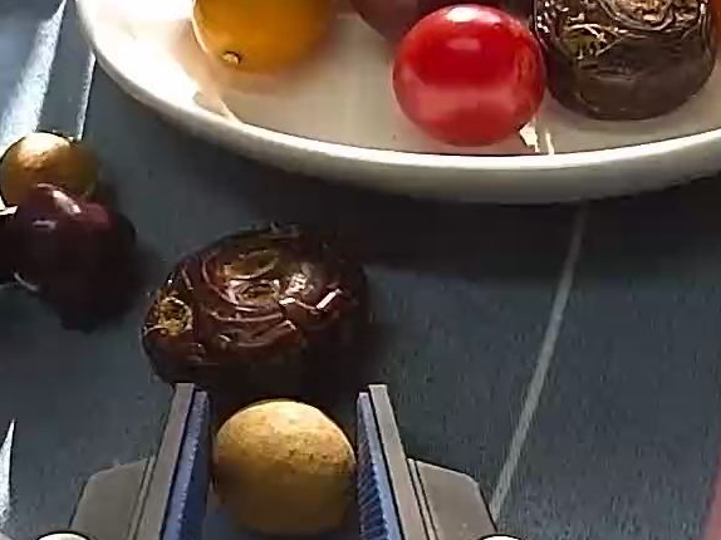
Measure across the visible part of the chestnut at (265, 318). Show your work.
Real span ~ 4.1 cm
Edges: (145, 317), (371, 320)
Apparent span = sqrt((371 - 145)**2 + (320 - 317)**2) = 226 px
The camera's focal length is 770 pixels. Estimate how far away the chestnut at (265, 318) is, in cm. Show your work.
Distance from the camera = focal length * real span / apparent span = 770 * 4.1 / 226 = 14.0 cm
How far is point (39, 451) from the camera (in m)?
0.152
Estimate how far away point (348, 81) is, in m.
0.191
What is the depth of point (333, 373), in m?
0.140
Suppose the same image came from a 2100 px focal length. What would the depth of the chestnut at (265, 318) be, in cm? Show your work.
Distance from the camera = focal length * real span / apparent span = 2100 * 4.1 / 226 = 38.1 cm
